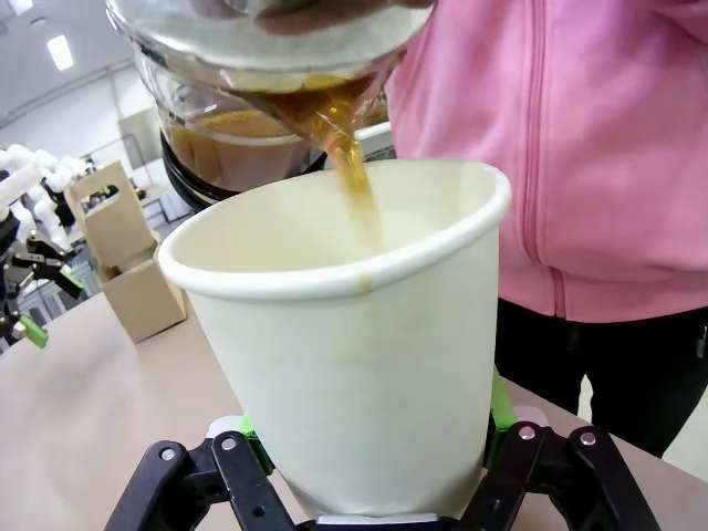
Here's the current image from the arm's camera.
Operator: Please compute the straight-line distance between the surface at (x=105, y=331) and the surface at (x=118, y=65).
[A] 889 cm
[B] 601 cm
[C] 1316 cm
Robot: B
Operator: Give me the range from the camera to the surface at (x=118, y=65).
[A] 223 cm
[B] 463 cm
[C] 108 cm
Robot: B
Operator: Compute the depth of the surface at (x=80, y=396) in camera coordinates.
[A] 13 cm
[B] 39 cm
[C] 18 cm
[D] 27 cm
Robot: B
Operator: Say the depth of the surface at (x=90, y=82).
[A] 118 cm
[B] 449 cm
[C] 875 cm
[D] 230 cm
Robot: B
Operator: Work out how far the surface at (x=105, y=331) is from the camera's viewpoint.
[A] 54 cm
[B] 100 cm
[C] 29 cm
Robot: A
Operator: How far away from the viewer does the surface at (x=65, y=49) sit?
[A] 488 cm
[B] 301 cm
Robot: B
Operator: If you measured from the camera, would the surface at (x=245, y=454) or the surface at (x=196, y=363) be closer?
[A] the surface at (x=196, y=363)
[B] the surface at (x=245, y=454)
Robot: B
